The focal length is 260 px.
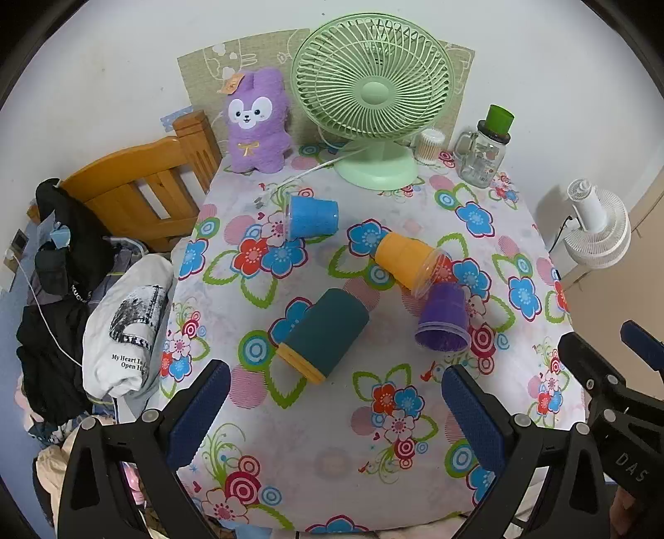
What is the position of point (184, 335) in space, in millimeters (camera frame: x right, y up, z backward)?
(-226, -71, -333)

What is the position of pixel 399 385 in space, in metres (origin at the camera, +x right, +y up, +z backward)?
(0.083, -0.124, -0.303)

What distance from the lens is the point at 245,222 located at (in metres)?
0.424

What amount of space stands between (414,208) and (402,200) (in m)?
0.028

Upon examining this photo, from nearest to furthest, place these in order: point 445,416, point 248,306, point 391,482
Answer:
point 391,482 → point 445,416 → point 248,306

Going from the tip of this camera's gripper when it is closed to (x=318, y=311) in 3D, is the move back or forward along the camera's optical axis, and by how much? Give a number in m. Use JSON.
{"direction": "forward", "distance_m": 0.166}

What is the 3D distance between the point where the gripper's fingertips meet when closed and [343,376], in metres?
0.196

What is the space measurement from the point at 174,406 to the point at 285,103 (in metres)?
0.503

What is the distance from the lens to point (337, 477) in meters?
0.251

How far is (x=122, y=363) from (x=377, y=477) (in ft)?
1.644

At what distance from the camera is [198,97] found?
37.5 cm

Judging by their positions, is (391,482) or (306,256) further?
(306,256)

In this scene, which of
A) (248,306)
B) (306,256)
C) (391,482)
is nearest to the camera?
(391,482)

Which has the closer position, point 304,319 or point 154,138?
point 304,319

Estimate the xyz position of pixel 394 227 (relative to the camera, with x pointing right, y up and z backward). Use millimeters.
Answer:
(101, 104, -413)

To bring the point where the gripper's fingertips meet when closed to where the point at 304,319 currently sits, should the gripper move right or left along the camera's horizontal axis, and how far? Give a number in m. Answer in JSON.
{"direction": "left", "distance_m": 0.034}

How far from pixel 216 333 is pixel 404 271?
275mm

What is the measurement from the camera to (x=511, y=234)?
41.1 cm

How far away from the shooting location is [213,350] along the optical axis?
32.5 cm

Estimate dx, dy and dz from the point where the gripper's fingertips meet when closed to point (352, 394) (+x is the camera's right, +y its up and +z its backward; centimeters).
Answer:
(2.2, -9.8, -17.0)

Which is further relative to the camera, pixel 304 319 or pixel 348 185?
pixel 348 185

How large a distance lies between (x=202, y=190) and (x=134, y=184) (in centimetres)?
23.0

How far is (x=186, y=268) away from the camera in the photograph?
38.4 cm

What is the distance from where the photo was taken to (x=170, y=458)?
53 millimetres

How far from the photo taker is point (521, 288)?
0.358 metres

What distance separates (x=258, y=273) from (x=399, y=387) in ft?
0.857

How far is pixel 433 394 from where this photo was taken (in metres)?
0.295
